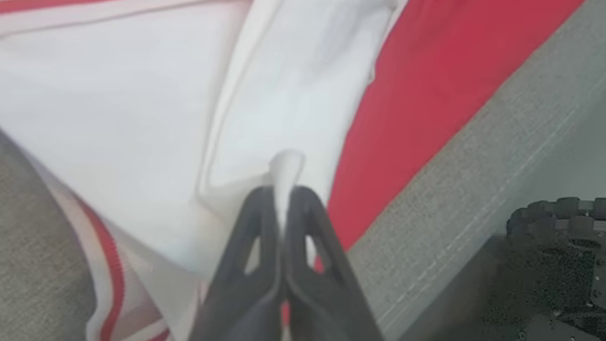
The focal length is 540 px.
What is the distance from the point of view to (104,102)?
5.83 inches

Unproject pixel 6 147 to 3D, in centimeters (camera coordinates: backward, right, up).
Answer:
(-15.4, -8.6, 0.6)

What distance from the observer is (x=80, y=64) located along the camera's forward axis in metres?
0.15

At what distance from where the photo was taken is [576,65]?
269mm

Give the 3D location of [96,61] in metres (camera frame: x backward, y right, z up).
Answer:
(-0.148, -0.057, 0.030)

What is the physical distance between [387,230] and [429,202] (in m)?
0.02

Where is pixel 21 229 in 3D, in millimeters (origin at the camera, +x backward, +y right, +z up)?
(-150, -79, -17)

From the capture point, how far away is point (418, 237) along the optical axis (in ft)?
0.69

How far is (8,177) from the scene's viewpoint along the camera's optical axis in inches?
5.98

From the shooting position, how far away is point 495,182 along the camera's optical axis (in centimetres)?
23.2

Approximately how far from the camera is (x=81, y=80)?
5.79 inches

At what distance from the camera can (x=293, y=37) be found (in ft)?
0.49

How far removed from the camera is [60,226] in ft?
0.51
